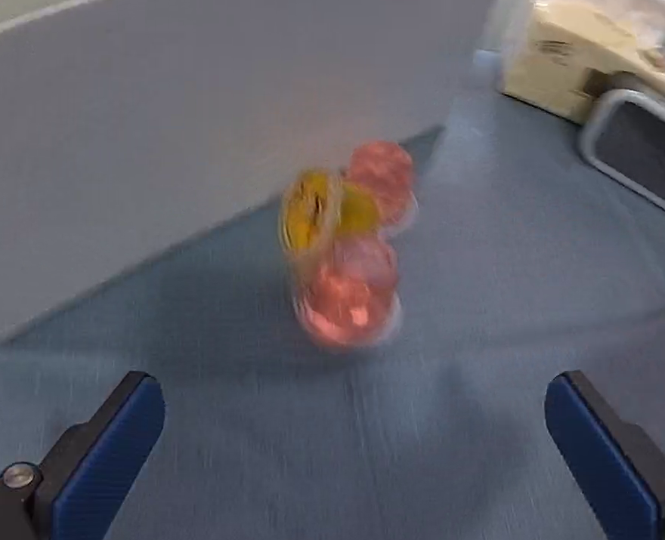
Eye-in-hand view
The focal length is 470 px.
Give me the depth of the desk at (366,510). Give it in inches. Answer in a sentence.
In this image, the depth of the desk at (366,510) is roughly 5.8 inches.

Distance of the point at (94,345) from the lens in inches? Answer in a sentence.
The estimated depth of the point at (94,345) from the camera is 6.5 inches.

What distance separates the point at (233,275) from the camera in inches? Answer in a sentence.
The camera is separated from the point at (233,275) by 7.7 inches.

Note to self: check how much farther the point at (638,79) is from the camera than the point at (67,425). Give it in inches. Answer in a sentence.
Behind the point at (67,425), at a greater camera distance, sits the point at (638,79), by 4.8 inches.

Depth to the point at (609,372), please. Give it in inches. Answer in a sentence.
The estimated depth of the point at (609,372) from the camera is 7.7 inches.

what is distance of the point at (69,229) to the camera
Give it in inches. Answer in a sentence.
The distance from the camera to the point at (69,229) is 5.7 inches.

